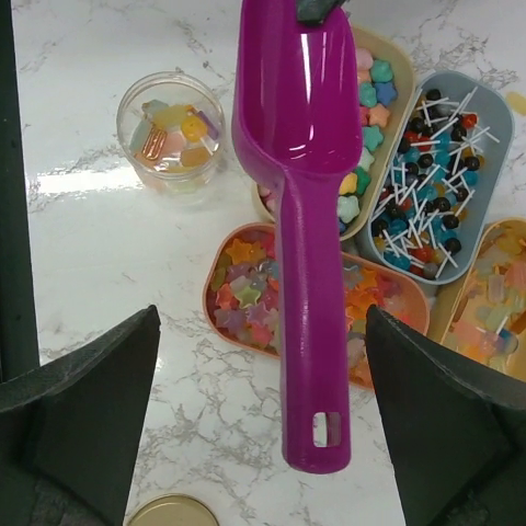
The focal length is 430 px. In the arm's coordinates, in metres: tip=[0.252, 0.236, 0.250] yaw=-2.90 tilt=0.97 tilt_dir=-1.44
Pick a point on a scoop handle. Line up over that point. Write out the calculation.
Scoop handle: pixel (315, 347)
Going straight down, the gripper lands at: (222, 312)
Offset right in the picture ≈ 0.019 m
Offset up in the picture ≈ -0.009 m
Picture right, in the arm's axes = (cos(yaw), sin(yaw)) = (cos(-2.90), sin(-2.90)) = (-0.971, -0.239)
Picture up, in the arm's axes = (-sin(yaw), cos(yaw)) = (0.239, -0.971)
Move = offset right · picture right + offset up · picture up = 0.019 · (-0.971, -0.239) + (-0.009) · (0.239, -0.971) = (-0.021, 0.004) m
Target = tip + move = (0.252, 0.236) + (-0.021, 0.004) = (0.231, 0.240) m
Distance to move = √((-0.021)² + 0.004²) = 0.021 m
Already lined up (within 0.02 m)? 0.021 ≥ 0.02, so no
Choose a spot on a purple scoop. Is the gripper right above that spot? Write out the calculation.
Purple scoop: pixel (297, 134)
Going straight down, the gripper lands at: (222, 312)
Offset right in the picture ≈ 0.026 m
Offset up in the picture ≈ 0.088 m
Picture right, in the arm's axes = (cos(yaw), sin(yaw)) = (cos(-2.90), sin(-2.90)) = (-0.971, -0.239)
Picture up, in the arm's axes = (-sin(yaw), cos(yaw)) = (0.239, -0.971)
Move = offset right · picture right + offset up · picture up = 0.026 · (-0.971, -0.239) + 0.088 · (0.239, -0.971) = (-0.004, -0.092) m
Target = tip + move = (0.252, 0.236) + (-0.004, -0.092) = (0.248, 0.144) m
Distance to move = √((-0.004)² + (-0.092)²) = 0.092 m
Lined up (within 0.02 m)? 0.092 ≥ 0.02, so no
